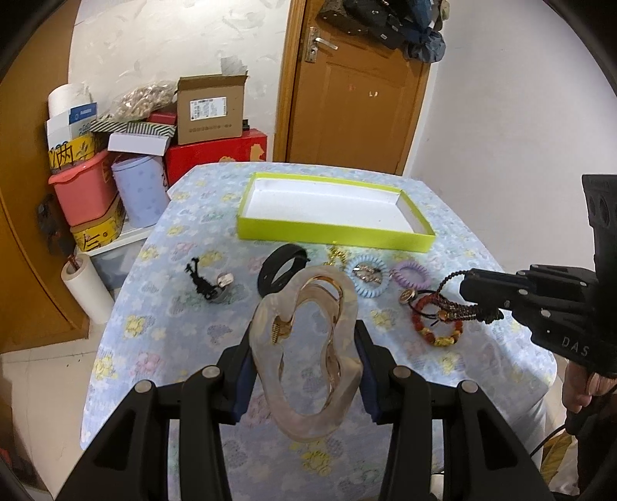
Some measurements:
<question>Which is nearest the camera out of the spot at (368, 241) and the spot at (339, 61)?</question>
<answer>the spot at (368, 241)</answer>
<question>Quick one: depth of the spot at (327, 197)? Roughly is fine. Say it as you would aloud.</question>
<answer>forty-one centimetres</answer>
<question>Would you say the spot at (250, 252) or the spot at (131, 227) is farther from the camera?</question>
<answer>the spot at (131, 227)</answer>
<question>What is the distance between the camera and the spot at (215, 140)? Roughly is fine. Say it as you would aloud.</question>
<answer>seventy-three centimetres</answer>
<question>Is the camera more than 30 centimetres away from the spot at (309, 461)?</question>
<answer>no</answer>
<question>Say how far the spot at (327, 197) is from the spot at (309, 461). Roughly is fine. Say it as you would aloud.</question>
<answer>thirty-nine centimetres</answer>
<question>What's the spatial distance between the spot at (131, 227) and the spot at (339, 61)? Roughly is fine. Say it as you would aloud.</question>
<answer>one hundred twelve centimetres</answer>
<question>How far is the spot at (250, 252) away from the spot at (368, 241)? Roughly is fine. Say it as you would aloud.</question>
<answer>fifteen centimetres</answer>
